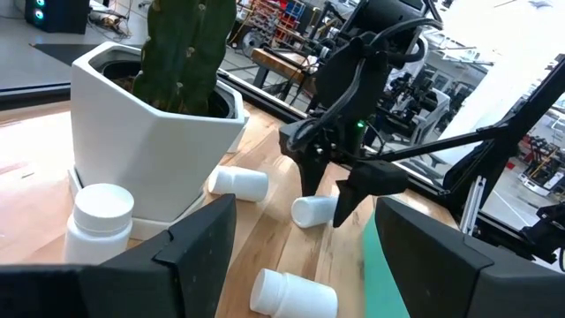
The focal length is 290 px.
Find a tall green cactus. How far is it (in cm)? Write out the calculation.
Position in the image: (189, 23)
Opposite edges: (144, 44), (221, 60)
Size in pixels = √((221 - 144)² + (60 - 44)²) = 79 px
Physical size ≈ 6.0 cm
Depth = focal length · physical size / size in pixels = 290 · 6.0 / 79 = 22.0 cm
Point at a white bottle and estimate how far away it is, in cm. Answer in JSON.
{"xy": [99, 223], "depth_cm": 18.6}
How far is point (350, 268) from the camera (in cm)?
36.2
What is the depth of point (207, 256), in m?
0.07
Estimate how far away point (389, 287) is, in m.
0.36
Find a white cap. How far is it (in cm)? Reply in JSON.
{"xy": [102, 200], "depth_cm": 19.4}
